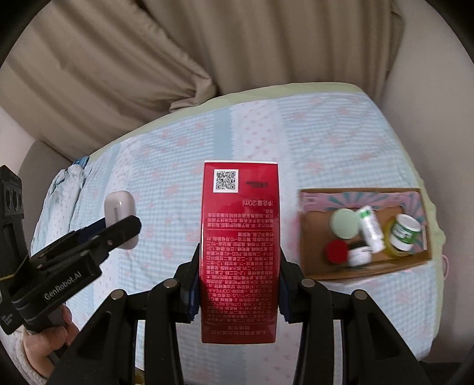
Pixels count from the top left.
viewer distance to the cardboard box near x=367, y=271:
24 cm
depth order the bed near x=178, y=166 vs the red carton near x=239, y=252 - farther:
the bed
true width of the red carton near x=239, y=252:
4 cm
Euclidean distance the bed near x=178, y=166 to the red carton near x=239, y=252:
54 cm
